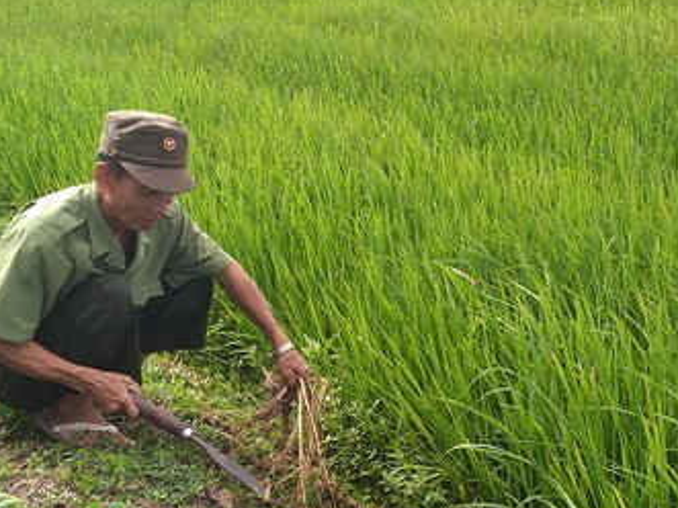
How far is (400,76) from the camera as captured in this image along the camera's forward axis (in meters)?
4.99

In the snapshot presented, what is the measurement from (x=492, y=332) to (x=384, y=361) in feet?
0.76

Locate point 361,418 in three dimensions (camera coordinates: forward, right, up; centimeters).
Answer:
(243, 5, -34)

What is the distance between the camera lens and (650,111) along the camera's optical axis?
13.2 feet

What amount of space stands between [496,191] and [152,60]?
3.17 metres

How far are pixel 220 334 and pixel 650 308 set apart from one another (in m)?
1.13

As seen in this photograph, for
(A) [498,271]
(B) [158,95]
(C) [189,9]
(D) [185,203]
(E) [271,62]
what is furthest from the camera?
(C) [189,9]

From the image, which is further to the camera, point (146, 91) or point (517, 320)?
point (146, 91)

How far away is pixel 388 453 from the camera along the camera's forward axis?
2.31 m

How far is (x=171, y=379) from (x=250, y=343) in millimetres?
263

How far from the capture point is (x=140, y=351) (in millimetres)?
2495

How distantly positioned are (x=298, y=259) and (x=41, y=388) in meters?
0.91

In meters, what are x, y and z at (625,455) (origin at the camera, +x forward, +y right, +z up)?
(1.96, 0.49, -0.35)

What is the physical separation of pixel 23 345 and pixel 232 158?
68.8 inches

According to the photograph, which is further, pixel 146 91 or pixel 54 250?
pixel 146 91

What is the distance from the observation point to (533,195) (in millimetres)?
3055

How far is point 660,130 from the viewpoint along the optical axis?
381 cm

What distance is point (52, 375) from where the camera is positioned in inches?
86.0

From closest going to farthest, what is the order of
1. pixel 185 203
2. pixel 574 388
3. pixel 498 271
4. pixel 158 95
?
pixel 574 388, pixel 498 271, pixel 185 203, pixel 158 95

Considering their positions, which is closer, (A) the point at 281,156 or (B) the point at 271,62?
(A) the point at 281,156

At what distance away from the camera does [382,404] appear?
2488mm

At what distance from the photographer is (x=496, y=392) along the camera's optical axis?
2.17 metres

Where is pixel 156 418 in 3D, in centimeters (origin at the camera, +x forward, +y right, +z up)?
(227, -34, -31)
